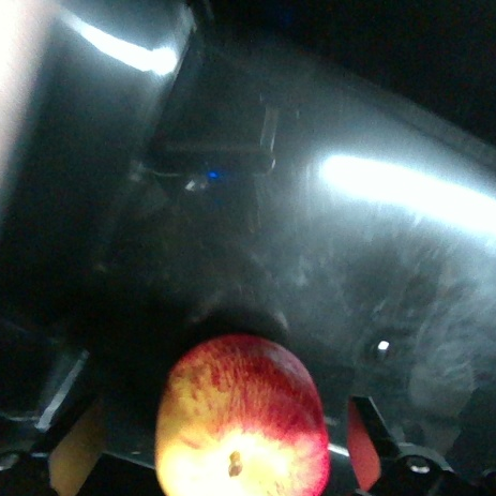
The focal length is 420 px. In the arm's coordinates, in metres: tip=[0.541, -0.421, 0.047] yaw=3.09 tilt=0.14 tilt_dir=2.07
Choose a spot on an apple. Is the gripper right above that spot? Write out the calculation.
Apple: pixel (242, 439)
Where the gripper would land: (225, 418)
Error right in the image ≈ 0.005 m
Error up in the image ≈ 0.005 m (measured in the arm's xy plane; from this camera angle, the point appears below the landing spot)
Image right, in the arm's axes = (cos(yaw), sin(yaw)) = (cos(3.09), sin(3.09)) = (-0.999, 0.052)
Image up, in the arm's axes = (-sin(yaw), cos(yaw)) = (-0.052, -0.999)
Move = error right × image right + error up × image up = 0.005 × (-0.999, 0.052) + 0.005 × (-0.052, -0.999) = (-0.005, -0.005) m
Target = tip + move = (0.541, -0.421) + (-0.005, -0.005) = (0.536, -0.426) m
Length of the move = √((-0.005)² + (-0.005)²) = 0.007 m
Lined up (within 0.02 m)? 0.007 < 0.02, so yes
